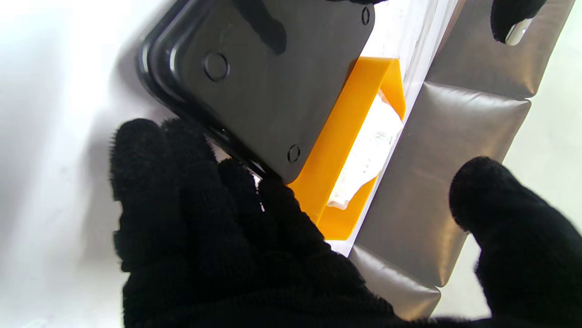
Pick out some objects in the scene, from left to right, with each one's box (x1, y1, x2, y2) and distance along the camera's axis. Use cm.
- orange plastic tray: [289, 57, 406, 240], 19.9 cm
- white plastic packet: [328, 92, 403, 210], 24.8 cm
- gray cushioned panel: [349, 245, 441, 320], 46.6 cm
- gray cushioned panel: [356, 82, 531, 286], 50.2 cm
- gray cushioned panel: [426, 0, 574, 99], 51.6 cm

